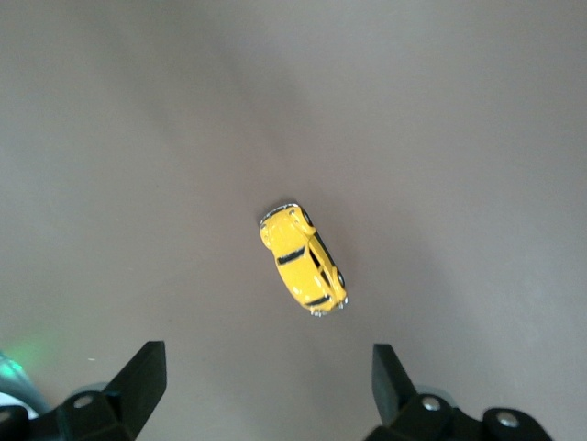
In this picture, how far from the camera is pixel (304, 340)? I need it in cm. 37.2 cm or so.
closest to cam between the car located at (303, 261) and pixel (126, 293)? Going with the car located at (303, 261).
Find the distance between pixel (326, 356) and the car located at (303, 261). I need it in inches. Somewhere around 4.9 in.
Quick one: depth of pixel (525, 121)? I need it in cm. Pixel (525, 121) sits about 27.2 cm away.
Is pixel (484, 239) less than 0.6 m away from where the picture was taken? yep
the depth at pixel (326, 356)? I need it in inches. Estimated at 14.6 in.
